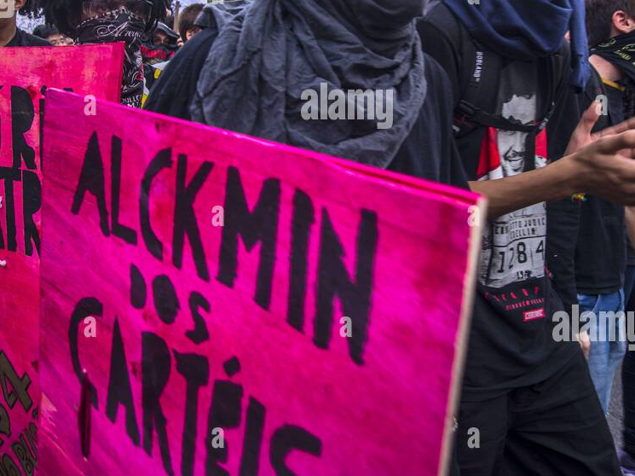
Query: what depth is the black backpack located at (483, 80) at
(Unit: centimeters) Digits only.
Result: 120.9
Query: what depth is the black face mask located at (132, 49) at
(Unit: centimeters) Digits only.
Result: 171.9
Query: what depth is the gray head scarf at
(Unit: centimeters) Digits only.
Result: 103.8
